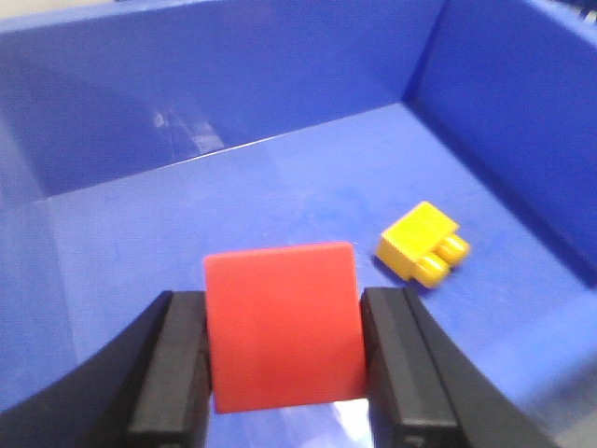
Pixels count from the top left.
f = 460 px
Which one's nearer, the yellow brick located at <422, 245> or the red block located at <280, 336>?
the red block

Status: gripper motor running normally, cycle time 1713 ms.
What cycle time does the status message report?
The reported cycle time is 1713 ms.

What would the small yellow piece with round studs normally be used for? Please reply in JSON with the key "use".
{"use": "snapping together with other toy bricks to build things"}

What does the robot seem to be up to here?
It seems to be holding a red block over a blue bin, either picking it up or putting it in.

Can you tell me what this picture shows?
A black gripper has a red block between its fingers above a blue bin, where a yellow studded toy brick is lying.

